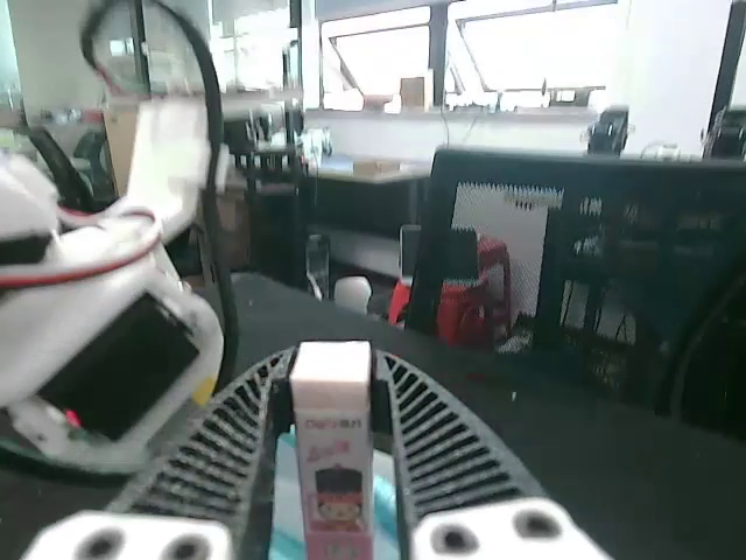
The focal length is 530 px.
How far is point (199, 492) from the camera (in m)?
0.082
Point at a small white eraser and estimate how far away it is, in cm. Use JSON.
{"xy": [332, 468], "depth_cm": 12.1}
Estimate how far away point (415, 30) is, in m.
2.497
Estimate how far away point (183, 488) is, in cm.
8.3
